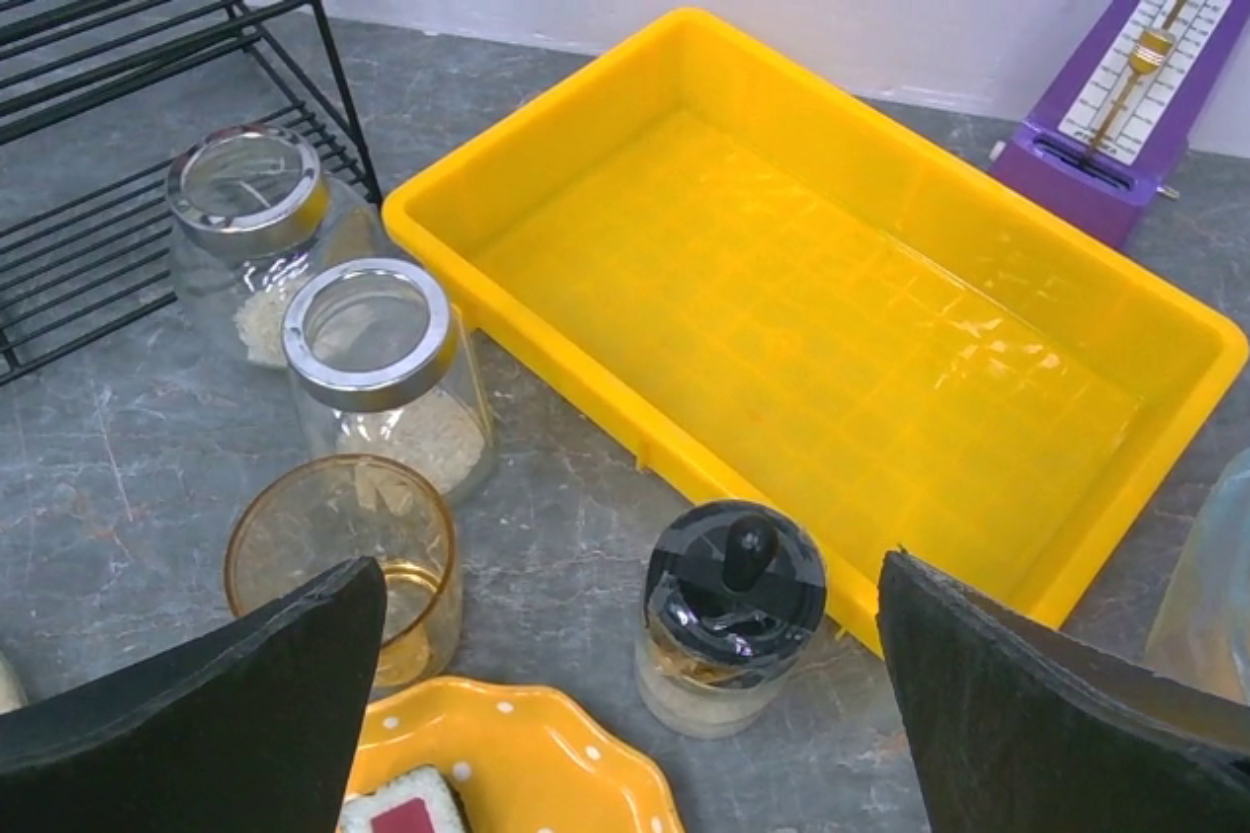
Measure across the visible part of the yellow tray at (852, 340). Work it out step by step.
True size ≈ 36.9 cm
Edge pixels: (520, 109), (1121, 534)
Size in the image = √((1121 - 520)² + (534 - 109)²) = 736 px
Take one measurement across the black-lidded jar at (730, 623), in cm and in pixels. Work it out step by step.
True size ≈ 5.7 cm
Edge pixels: (648, 572), (794, 663)
Size in the image = √((794 - 648)² + (663 - 572)²) = 172 px
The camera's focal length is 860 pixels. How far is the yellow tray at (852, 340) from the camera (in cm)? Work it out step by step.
Distance from the camera = focal length × true size / size in the image = 860 × 36.9 / 736 = 43.1 cm
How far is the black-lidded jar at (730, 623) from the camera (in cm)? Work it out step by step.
Distance from the camera = focal length × true size / size in the image = 860 × 5.7 / 172 = 28.5 cm
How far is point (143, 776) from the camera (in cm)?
7.8
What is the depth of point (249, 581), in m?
0.315
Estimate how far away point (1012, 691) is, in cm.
9.6
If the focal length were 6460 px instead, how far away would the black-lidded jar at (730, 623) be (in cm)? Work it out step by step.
Distance from the camera = focal length × true size / size in the image = 6460 × 5.7 / 172 = 214.1 cm
